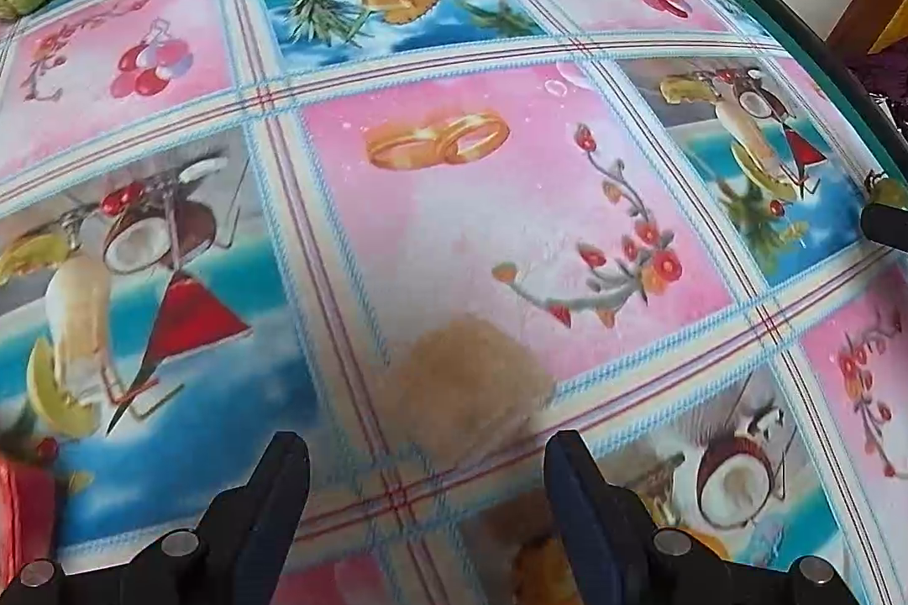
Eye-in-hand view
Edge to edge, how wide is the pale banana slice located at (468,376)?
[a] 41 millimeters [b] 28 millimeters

a

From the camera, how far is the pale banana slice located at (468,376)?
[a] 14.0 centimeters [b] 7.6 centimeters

a

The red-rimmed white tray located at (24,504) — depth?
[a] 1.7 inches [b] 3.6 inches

b

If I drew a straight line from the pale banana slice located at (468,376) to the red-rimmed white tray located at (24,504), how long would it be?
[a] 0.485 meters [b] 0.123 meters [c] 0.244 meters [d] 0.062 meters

b

